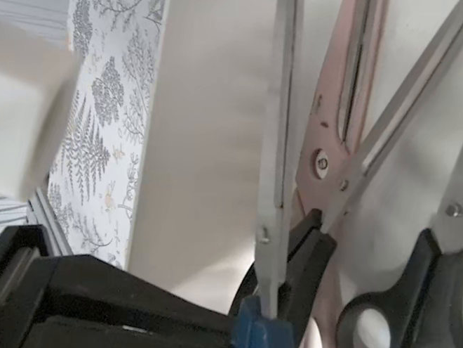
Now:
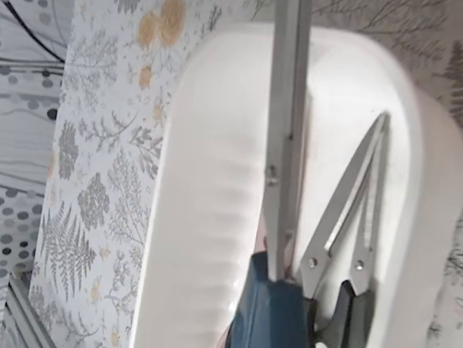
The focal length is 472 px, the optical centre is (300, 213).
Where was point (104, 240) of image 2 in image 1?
[118, 139]
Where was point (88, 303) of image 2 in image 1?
[102, 210]
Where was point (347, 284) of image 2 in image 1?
[428, 235]
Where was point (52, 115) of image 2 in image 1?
out of view
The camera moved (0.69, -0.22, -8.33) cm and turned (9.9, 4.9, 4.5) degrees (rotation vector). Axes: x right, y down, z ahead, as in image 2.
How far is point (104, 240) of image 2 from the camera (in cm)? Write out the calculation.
Match in image 1: (118, 139)
Lens distortion: small, but non-square pixels can throw off triangulation
Depth ≈ 46.7 cm
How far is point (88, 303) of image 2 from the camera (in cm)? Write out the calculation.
Match in image 1: (102, 210)
Lens distortion: small, but non-square pixels can throw off triangulation
Depth ≈ 49.0 cm
